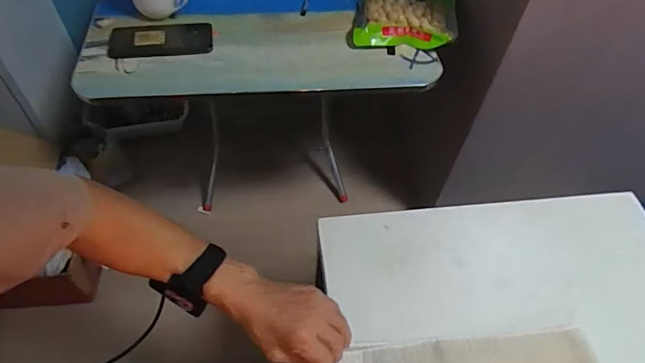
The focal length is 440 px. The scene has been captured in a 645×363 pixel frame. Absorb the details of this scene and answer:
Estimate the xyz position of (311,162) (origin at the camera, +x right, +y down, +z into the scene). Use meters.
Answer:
(-0.028, -0.049, 1.168)

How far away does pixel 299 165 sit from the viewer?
3.832ft

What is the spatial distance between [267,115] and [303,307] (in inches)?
29.08

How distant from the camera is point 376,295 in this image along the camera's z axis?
0.61 meters

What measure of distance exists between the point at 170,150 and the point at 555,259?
0.89m

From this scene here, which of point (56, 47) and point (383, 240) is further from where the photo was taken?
point (56, 47)

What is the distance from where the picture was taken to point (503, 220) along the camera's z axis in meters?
0.65

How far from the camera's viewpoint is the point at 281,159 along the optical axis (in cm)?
116.5

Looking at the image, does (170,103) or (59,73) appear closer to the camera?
(59,73)

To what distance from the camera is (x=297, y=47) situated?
29.30 inches

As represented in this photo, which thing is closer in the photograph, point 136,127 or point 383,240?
point 383,240

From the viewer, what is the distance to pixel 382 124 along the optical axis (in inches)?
42.49

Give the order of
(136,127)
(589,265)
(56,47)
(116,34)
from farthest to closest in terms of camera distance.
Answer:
1. (136,127)
2. (56,47)
3. (116,34)
4. (589,265)

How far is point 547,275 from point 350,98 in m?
0.62

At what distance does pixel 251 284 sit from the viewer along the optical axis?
484 mm

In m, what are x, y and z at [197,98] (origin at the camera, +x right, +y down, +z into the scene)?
(-0.192, -0.128, 0.681)

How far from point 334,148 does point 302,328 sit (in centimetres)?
74.3

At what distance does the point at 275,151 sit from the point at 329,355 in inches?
29.40

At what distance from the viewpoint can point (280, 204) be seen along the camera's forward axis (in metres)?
1.15

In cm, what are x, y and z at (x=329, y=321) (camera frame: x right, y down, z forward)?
(0.8, 15.4, 48.7)

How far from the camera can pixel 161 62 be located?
2.310ft

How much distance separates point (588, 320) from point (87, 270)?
36.71 inches

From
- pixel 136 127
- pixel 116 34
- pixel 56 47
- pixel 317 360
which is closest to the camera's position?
pixel 317 360
